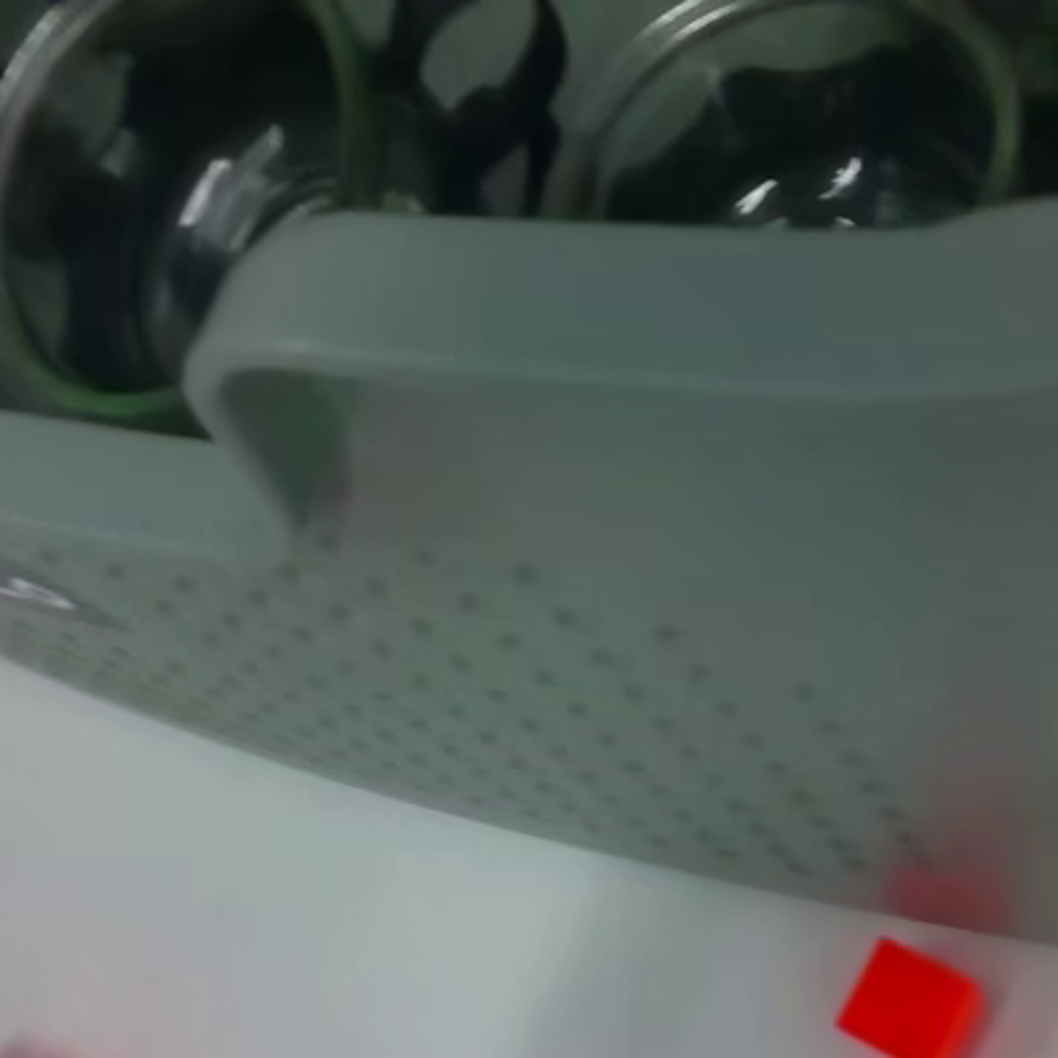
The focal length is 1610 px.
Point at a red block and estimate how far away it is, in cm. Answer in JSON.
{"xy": [915, 1008], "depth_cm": 24.1}
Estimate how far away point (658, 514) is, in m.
0.107
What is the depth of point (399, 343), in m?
0.086
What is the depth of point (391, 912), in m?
0.290
